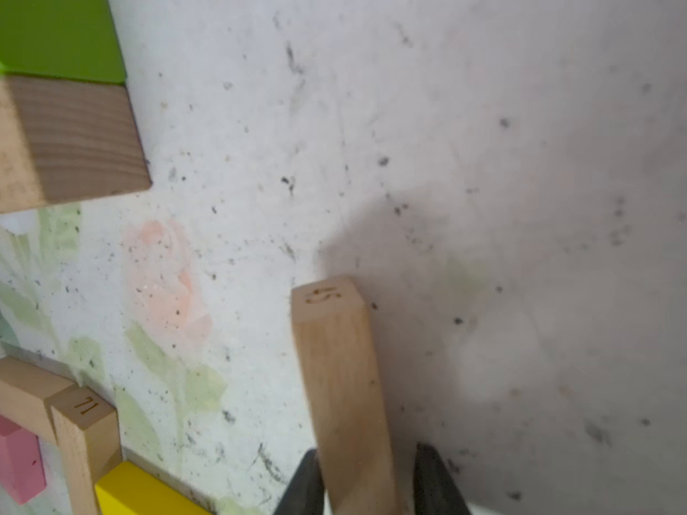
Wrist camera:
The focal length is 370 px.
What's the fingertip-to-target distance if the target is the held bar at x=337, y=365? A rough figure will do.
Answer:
Close to 4 centimeters.
